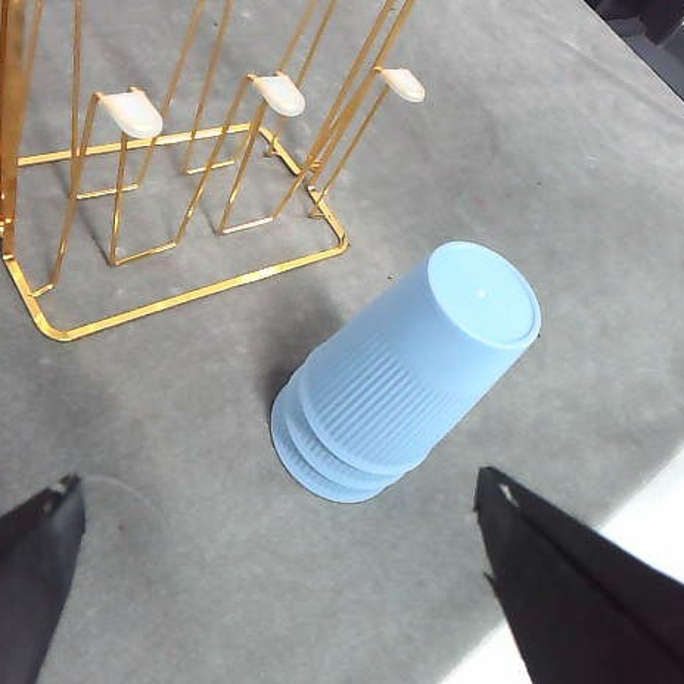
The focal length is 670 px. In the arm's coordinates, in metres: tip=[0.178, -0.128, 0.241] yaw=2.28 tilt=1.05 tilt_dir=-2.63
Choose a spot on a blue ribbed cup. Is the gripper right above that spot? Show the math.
Blue ribbed cup: pixel (382, 389)
Spot straight below the gripper: below the image
Offset right in the image ≈ 0.086 m
Offset up in the image ≈ 0.113 m
Image right, in the arm's axes = (cos(yaw), sin(yaw)) = (cos(2.28), sin(2.28)) = (-0.651, 0.759)
Image up, in the arm's axes = (-sin(yaw), cos(yaw)) = (-0.759, -0.651)
Move = offset right · image right + offset up · image up = 0.086 · (-0.651, 0.759) + 0.113 · (-0.759, -0.651) = (-0.142, -0.008) m
Goal = tip + move = (0.178, -0.128) + (-0.142, -0.008) = (0.036, -0.136) m
Distance to move = √((-0.142)² + (-0.008)²) = 0.142 m
Lined up (within 0.02 m)? 0.142 ≥ 0.02, so no
